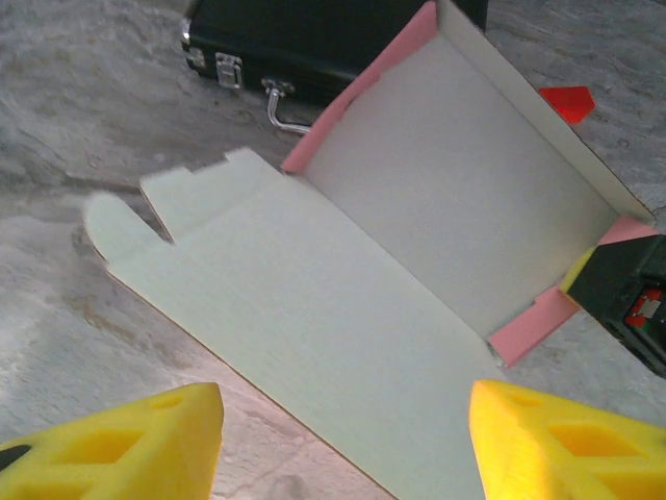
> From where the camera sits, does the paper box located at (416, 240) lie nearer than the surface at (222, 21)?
Yes
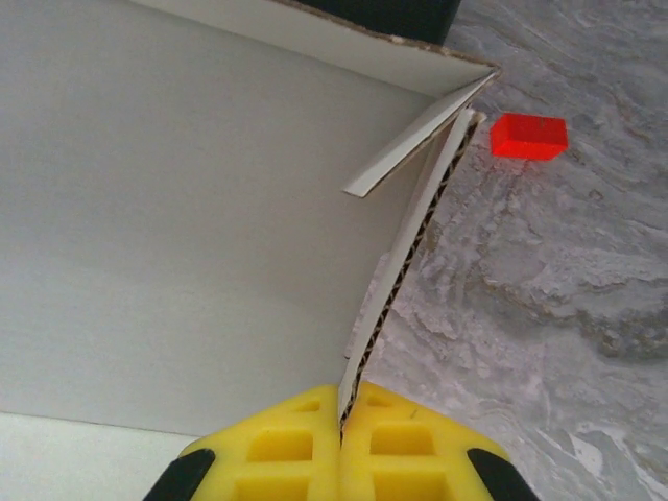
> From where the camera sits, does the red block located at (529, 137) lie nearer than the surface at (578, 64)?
Yes
